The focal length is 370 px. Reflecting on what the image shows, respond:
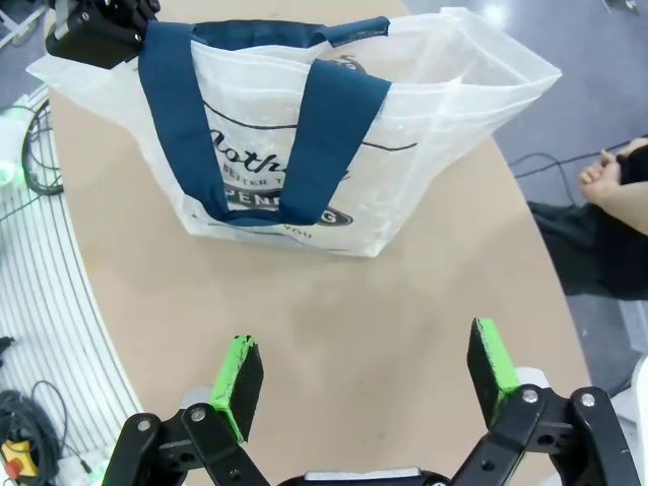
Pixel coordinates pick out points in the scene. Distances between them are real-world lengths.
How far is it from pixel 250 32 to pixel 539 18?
1826 mm

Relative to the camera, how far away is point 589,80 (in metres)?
1.334

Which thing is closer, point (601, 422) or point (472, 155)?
point (601, 422)

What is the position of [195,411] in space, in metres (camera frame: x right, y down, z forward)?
(-0.037, 0.048, 0.094)

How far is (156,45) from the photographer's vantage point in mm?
170

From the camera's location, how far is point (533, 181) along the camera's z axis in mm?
1276

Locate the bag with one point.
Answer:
(304, 140)

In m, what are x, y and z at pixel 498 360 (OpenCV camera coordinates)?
(0.056, 0.037, 0.105)

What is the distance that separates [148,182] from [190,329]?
0.676 feet

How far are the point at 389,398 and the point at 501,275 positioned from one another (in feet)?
0.723

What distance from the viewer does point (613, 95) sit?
52.45 inches

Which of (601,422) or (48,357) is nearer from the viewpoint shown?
(601,422)

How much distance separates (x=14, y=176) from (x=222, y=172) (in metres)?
0.677

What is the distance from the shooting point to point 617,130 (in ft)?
4.303

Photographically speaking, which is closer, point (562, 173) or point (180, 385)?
point (180, 385)

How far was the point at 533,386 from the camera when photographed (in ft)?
0.291

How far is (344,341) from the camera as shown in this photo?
1.453ft

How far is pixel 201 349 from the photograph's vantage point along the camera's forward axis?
17.20 inches
